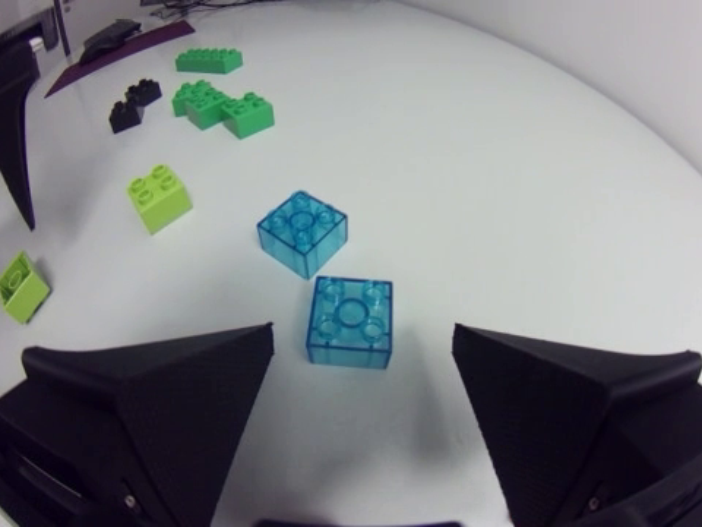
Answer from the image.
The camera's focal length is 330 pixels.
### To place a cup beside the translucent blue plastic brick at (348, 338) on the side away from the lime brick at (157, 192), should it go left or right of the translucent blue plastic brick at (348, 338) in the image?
Right.

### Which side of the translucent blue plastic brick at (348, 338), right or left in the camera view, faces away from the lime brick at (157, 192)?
Right.

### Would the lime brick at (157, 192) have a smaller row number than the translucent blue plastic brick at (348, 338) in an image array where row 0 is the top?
Yes.

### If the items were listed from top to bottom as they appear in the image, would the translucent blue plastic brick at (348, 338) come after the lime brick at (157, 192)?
Yes.

